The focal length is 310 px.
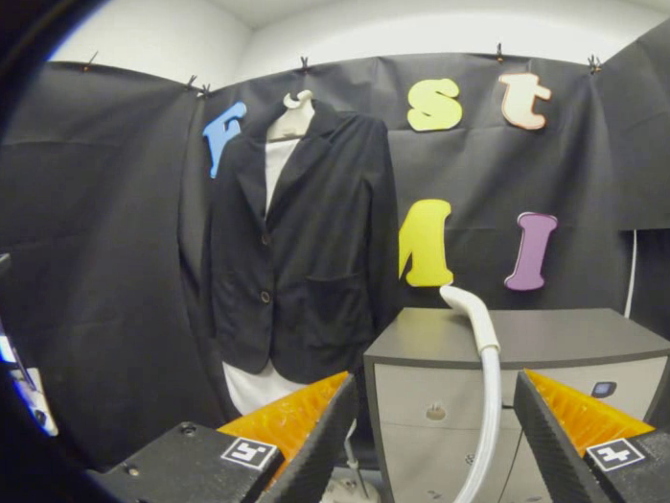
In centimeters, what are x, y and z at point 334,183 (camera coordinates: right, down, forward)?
(-0.7, -15.3, 60.8)

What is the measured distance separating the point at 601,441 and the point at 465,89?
126.9 centimetres

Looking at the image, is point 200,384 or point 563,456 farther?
point 200,384

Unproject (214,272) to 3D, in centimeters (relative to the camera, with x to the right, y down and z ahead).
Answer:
(-28.3, 5.0, 66.7)

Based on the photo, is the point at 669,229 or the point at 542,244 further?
the point at 542,244

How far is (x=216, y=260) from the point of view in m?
0.664

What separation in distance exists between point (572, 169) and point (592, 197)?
0.140 metres

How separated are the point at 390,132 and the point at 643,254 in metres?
1.054

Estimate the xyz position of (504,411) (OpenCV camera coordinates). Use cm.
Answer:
(24.3, 29.7, 37.2)

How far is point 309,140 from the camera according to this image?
2.058 feet

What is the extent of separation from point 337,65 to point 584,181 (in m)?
1.176

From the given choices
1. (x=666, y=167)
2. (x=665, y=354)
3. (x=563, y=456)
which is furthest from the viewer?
(x=666, y=167)

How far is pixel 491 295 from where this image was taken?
3.183 ft

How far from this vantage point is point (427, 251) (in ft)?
3.426

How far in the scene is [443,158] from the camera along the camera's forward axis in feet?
3.296

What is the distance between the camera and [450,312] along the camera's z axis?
735 mm

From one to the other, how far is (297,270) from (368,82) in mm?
995

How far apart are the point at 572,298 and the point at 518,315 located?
1.336 ft

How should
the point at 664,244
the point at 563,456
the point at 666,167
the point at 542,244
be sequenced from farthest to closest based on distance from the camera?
the point at 542,244 → the point at 664,244 → the point at 666,167 → the point at 563,456

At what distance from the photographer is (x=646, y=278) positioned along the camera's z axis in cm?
60.7

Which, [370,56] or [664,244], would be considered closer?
[664,244]

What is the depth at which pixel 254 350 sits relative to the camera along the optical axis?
1.996 ft

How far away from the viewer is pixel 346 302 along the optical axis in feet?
1.867
